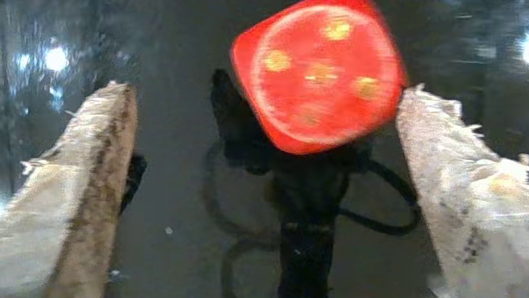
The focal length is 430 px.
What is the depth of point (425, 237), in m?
0.193
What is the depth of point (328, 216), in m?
0.199
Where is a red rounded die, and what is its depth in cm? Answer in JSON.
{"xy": [320, 69], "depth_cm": 14.4}
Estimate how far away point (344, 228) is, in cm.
19.8
